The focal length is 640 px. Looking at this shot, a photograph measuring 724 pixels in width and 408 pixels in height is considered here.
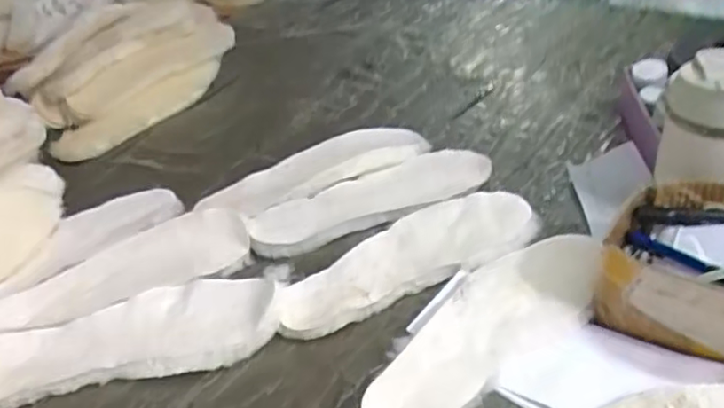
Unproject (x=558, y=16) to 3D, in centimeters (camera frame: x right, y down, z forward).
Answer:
(31.5, -30.1, 103.4)

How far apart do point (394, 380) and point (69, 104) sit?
2.003 ft

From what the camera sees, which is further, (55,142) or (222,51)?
(222,51)

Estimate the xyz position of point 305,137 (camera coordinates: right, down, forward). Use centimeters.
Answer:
(-7.2, -8.4, 82.4)

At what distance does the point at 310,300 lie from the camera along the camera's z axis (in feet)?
1.899

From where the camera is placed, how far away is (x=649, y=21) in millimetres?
958

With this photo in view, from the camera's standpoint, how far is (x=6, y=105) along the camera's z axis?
0.697 meters

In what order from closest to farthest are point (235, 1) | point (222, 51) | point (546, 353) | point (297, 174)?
point (546, 353), point (297, 174), point (222, 51), point (235, 1)

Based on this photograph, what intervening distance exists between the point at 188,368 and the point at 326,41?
26.94 inches

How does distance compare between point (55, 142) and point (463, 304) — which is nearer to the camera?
point (463, 304)

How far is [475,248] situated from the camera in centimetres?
60.5

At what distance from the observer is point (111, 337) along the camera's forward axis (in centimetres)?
55.8

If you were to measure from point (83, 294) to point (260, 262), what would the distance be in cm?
16.9

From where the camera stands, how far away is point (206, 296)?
587 mm

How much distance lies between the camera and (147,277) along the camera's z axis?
0.618 meters

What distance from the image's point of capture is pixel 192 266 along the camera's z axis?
623mm

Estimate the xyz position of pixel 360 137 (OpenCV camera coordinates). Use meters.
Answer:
(-0.002, -0.081, 0.781)

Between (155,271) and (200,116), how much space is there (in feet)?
1.181

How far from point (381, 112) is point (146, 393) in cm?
48.7

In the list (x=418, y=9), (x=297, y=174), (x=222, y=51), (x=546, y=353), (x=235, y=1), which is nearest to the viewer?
(x=546, y=353)

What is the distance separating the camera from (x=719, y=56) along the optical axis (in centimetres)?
56.8

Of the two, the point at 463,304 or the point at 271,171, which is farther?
the point at 271,171

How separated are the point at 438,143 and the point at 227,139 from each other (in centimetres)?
29.4
